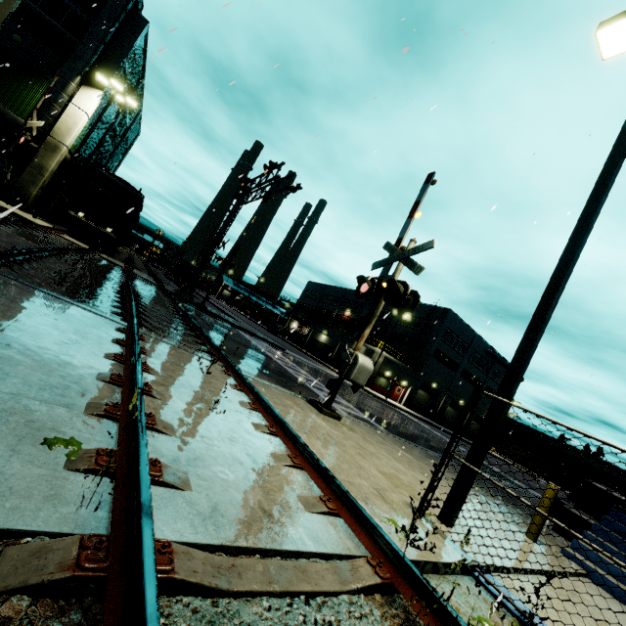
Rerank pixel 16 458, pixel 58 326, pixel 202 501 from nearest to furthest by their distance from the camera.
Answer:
1. pixel 16 458
2. pixel 202 501
3. pixel 58 326

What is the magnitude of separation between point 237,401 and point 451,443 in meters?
3.34

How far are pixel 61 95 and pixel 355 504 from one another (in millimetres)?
26194

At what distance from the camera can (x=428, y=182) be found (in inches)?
364

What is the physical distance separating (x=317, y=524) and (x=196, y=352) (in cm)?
488

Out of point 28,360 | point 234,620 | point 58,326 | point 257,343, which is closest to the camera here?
point 234,620

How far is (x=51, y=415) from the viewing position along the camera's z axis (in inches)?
91.0

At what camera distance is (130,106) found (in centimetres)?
2997

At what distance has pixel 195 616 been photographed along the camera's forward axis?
153cm

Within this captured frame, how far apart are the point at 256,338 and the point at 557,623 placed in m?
21.4

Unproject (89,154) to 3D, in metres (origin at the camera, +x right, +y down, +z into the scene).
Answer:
(-18.93, -13.46, 26.52)

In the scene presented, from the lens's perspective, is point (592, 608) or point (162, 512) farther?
point (592, 608)

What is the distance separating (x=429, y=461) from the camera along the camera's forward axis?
31.1ft

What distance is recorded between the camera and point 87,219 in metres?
21.0

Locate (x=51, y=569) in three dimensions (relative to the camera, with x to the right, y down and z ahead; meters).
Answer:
(-1.10, 1.08, 1.31)

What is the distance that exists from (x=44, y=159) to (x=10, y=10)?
23.7 m

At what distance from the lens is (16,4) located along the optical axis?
2293mm

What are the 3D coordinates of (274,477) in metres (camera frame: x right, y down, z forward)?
(-0.40, 1.69, 3.21)

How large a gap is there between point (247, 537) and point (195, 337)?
7.54m

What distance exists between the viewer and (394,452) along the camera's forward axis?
7.89 m

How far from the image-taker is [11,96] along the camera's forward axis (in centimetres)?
1847

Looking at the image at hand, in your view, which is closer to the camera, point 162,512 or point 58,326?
point 162,512

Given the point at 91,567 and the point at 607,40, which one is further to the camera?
the point at 607,40
